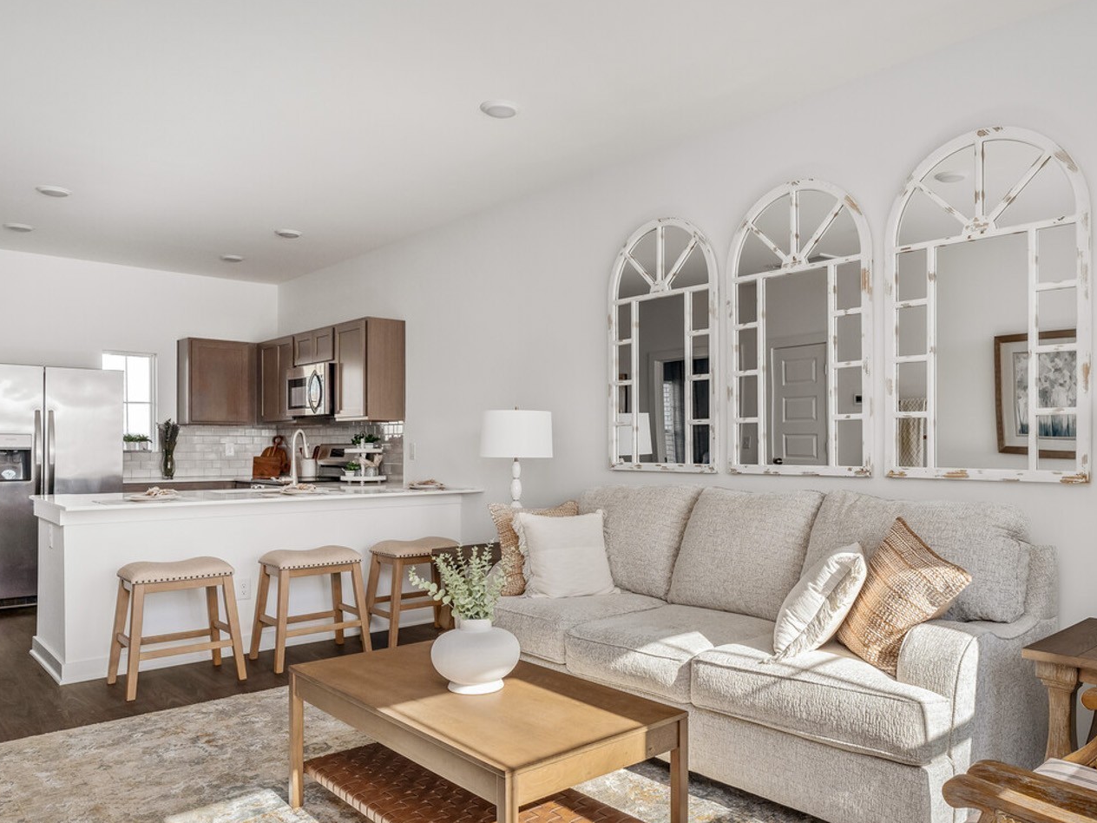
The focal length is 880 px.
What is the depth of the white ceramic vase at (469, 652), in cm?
252.7
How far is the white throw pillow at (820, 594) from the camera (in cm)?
282.6
